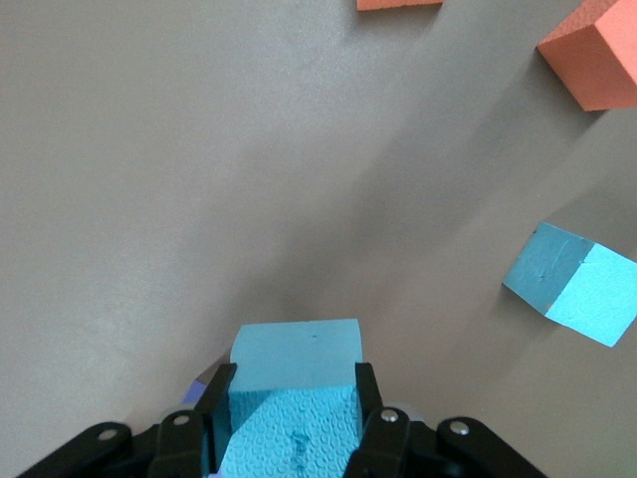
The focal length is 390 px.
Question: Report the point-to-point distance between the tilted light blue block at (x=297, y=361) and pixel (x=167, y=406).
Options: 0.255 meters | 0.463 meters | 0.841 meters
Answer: 0.255 meters

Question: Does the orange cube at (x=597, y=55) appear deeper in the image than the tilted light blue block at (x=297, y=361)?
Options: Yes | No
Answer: Yes

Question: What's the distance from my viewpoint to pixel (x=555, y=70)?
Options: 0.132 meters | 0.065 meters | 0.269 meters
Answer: 0.269 meters

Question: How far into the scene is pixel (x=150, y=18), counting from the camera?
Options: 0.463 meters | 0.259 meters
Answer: 0.259 meters

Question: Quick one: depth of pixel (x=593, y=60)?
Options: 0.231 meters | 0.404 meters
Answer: 0.231 meters

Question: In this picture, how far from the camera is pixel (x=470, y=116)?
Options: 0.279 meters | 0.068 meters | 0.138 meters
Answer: 0.279 meters

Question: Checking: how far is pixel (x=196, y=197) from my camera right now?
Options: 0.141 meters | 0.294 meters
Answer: 0.294 meters

